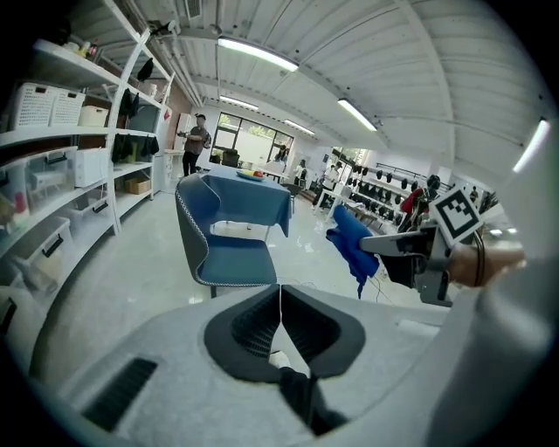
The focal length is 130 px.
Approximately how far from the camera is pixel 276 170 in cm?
341.1

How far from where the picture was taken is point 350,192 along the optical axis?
3413 millimetres

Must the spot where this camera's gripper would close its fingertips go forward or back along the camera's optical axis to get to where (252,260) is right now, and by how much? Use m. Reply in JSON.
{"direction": "forward", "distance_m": 0.617}

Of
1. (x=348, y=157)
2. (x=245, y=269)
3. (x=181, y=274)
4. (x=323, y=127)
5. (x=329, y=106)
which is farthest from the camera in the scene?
(x=348, y=157)

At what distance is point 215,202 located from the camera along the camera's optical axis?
0.715m

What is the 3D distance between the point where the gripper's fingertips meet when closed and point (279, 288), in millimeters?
13

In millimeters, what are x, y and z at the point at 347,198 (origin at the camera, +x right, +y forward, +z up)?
(1752, 3197, 622)

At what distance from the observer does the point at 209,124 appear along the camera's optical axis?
4009mm

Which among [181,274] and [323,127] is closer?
[181,274]

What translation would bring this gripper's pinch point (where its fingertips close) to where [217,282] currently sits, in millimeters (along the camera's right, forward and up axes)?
(-285, 418, -216)

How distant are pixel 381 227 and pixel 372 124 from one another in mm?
2821

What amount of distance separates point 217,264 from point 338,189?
348.4cm

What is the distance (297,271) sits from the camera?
1387mm

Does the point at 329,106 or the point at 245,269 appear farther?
the point at 329,106

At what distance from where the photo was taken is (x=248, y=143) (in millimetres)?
4934

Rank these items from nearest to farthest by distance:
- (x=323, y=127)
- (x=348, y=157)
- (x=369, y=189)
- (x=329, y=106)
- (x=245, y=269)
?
(x=245, y=269) → (x=329, y=106) → (x=369, y=189) → (x=323, y=127) → (x=348, y=157)

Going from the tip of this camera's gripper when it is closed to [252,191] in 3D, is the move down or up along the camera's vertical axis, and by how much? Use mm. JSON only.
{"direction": "up", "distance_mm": 265}

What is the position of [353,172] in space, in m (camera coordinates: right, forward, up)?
(2.370, 3.800, 1.622)

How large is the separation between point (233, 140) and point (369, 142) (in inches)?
203.26

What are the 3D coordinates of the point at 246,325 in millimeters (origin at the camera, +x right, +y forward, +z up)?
(-20, 65, -61)

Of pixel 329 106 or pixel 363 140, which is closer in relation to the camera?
pixel 329 106

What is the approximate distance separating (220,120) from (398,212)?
21.878ft

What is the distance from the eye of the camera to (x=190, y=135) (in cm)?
226.8

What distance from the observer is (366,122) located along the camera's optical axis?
2.157 meters

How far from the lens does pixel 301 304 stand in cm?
7.9

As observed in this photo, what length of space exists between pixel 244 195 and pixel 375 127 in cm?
335.4

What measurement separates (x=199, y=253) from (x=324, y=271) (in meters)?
1.462
